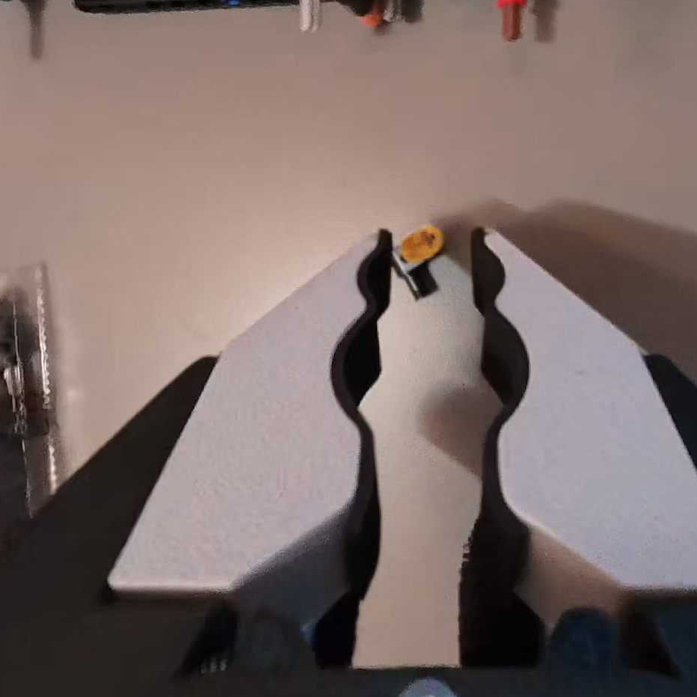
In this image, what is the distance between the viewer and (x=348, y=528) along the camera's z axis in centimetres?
7.2

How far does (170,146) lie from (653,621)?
0.182 meters

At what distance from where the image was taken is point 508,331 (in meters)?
0.097

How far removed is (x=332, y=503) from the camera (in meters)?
0.074

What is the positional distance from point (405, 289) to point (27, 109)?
141 millimetres

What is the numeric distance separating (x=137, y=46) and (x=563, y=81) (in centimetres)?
13.0

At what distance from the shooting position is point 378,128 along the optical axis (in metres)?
0.166

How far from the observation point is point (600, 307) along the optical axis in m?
0.153

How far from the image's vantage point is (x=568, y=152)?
148mm

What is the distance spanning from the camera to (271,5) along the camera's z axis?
171 millimetres

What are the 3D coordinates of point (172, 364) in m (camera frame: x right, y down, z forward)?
(-0.054, 0.003, 0.206)

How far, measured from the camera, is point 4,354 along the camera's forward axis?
217 mm

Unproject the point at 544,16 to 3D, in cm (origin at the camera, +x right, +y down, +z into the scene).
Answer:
(5.2, -8.7, 14.4)

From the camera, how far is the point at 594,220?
5.87 inches

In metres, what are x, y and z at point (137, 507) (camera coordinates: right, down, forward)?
(-0.024, 0.018, 0.077)
